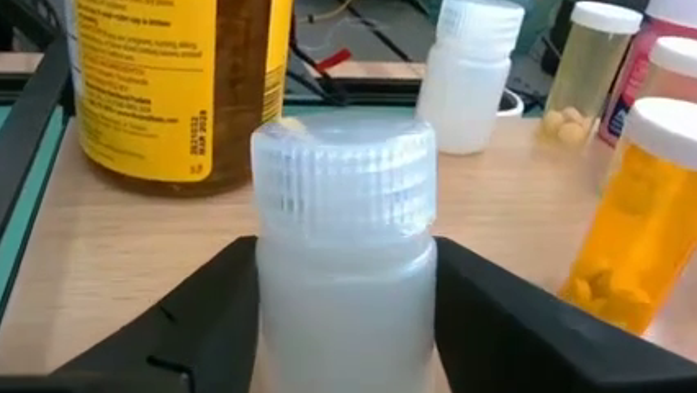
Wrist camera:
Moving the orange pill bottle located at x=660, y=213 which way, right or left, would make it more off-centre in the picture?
right
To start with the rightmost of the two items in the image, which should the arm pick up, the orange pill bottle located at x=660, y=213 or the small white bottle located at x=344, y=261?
the orange pill bottle
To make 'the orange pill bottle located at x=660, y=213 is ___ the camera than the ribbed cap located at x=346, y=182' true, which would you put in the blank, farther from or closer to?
farther from
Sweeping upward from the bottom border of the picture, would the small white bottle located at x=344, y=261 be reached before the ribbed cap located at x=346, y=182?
yes
